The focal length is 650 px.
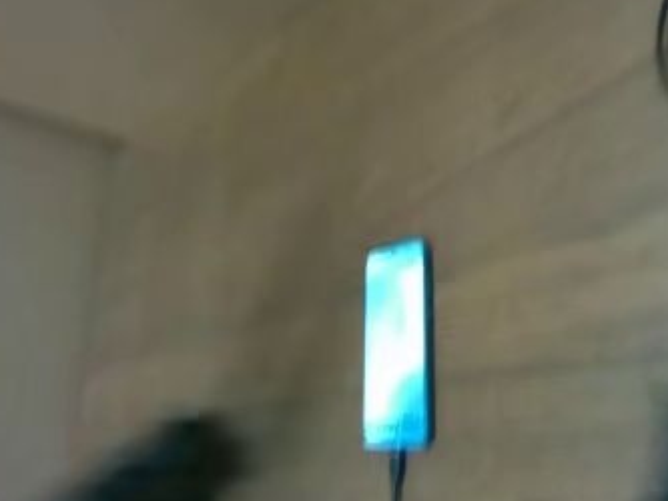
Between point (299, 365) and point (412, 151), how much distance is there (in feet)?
0.754

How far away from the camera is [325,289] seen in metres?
0.629

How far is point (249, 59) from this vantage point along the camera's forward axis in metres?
0.858

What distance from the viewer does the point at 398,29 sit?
0.618 meters

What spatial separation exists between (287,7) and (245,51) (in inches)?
4.17

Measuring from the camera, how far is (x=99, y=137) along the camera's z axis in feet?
3.769

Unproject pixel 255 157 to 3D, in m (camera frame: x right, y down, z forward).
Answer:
(-0.088, -0.111, 0.790)

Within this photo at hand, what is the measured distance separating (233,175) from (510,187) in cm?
43.4

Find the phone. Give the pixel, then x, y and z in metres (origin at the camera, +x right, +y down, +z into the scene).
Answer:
(396, 341), at (0.052, 0.073, 0.527)

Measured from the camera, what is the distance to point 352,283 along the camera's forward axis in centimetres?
59.7

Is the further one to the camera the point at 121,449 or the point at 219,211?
the point at 121,449

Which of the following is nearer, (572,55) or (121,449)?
(572,55)

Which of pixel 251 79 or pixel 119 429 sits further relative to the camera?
pixel 119 429

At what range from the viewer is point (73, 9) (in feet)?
2.723

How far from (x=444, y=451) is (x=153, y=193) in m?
0.678

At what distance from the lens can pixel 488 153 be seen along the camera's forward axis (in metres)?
0.493

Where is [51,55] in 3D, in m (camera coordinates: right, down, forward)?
(-0.372, -0.264, 0.931)

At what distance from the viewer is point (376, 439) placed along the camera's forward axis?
1.728ft
